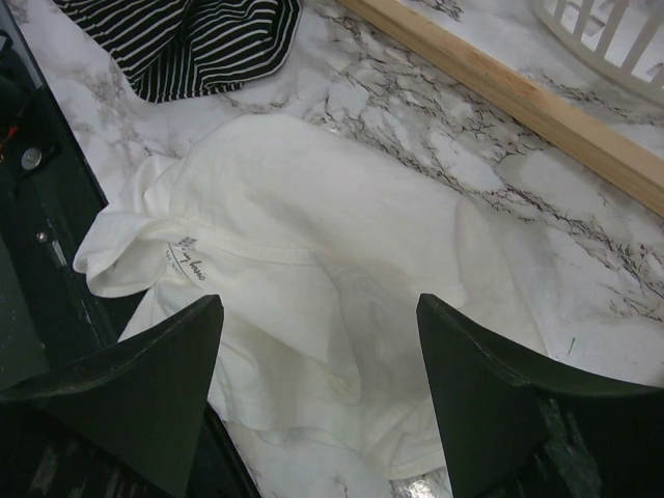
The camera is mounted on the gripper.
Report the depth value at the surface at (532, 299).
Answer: roughly 0.294 m
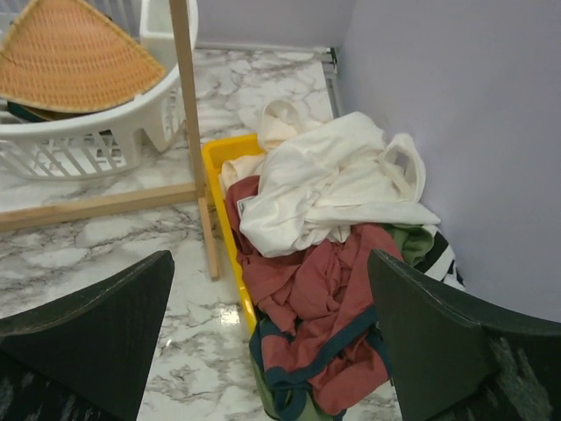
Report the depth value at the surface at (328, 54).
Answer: roughly 0.737 m
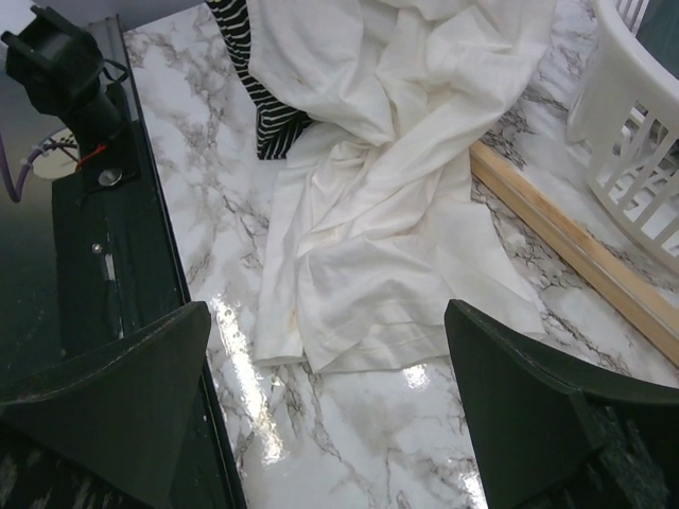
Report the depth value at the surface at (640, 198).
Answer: roughly 0.353 m
